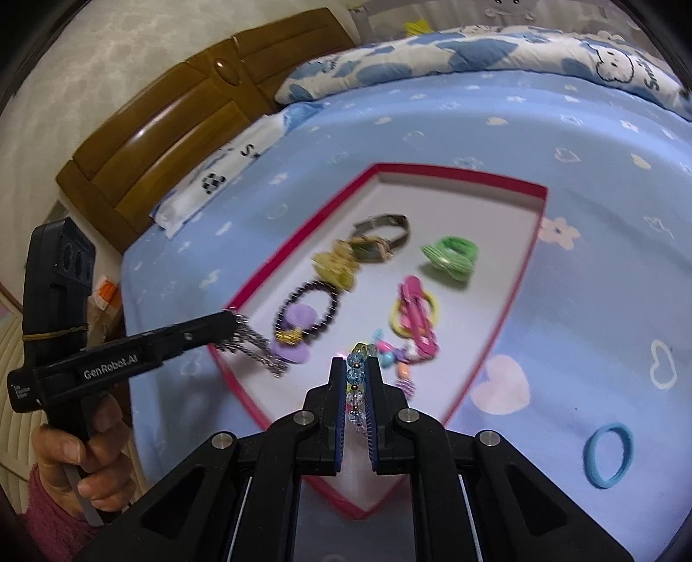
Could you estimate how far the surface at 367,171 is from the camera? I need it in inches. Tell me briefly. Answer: The camera is separated from the surface at 367,171 by 12.1 in.
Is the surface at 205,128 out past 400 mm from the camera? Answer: Yes.
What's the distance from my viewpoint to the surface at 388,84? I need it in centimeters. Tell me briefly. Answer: The camera is separated from the surface at 388,84 by 69.3 cm.
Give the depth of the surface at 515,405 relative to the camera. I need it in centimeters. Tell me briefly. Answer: The distance between the lens and the surface at 515,405 is 12.6 cm.
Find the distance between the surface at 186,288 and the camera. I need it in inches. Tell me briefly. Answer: From where the picture was taken, the surface at 186,288 is about 14.9 in away.
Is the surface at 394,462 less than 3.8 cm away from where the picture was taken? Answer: No.
